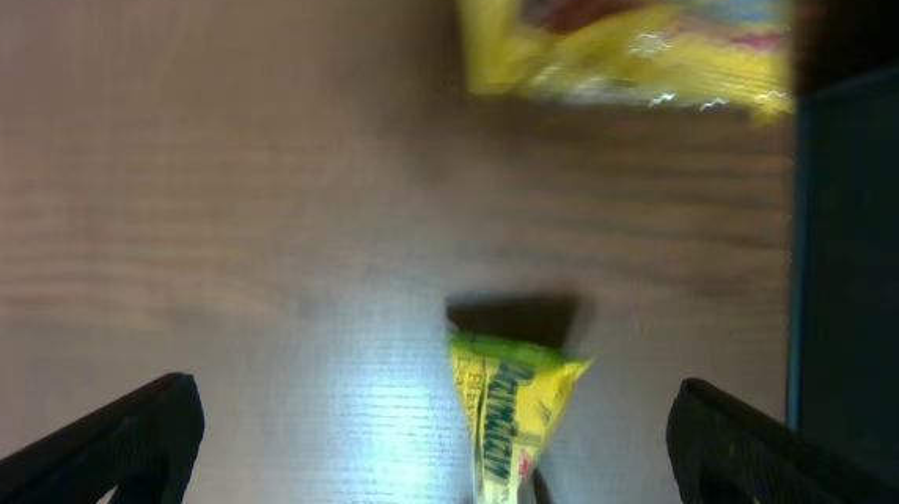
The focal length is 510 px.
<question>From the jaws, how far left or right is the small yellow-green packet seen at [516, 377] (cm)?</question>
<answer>right 3.1</answer>
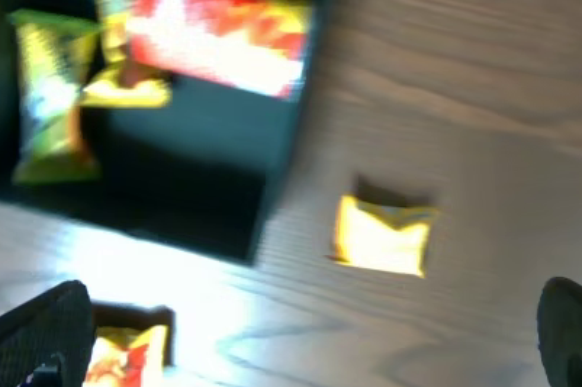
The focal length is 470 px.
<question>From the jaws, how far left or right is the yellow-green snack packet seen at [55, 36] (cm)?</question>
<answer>left 16.8</answer>
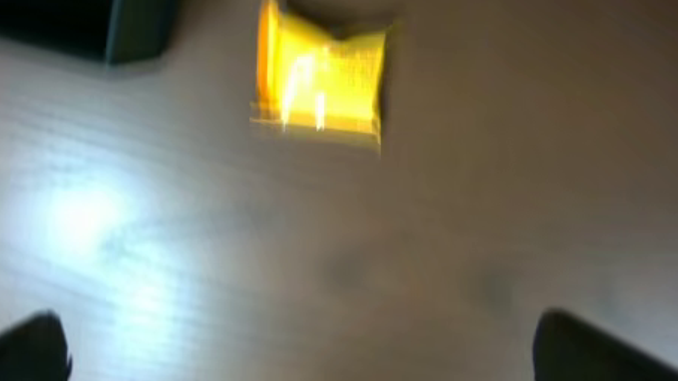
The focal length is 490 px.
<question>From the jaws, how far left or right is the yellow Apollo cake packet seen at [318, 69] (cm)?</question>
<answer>right 1.2</answer>
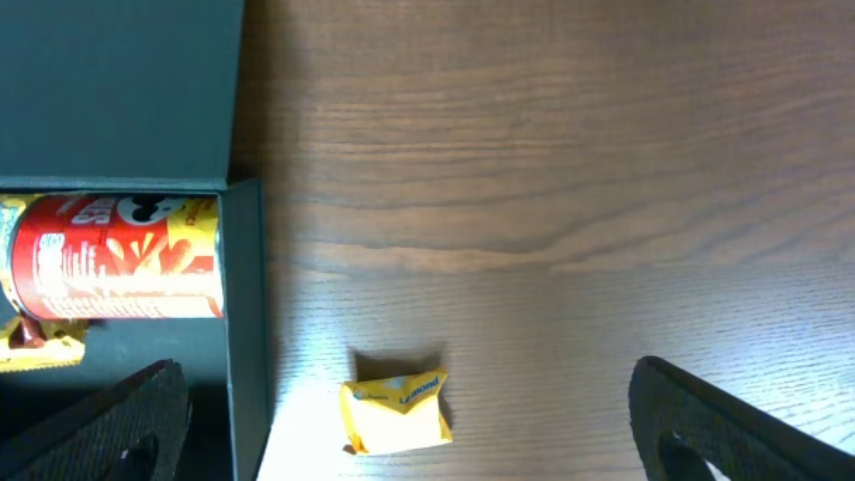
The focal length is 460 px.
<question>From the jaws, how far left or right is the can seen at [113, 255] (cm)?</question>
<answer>left 14.1</answer>
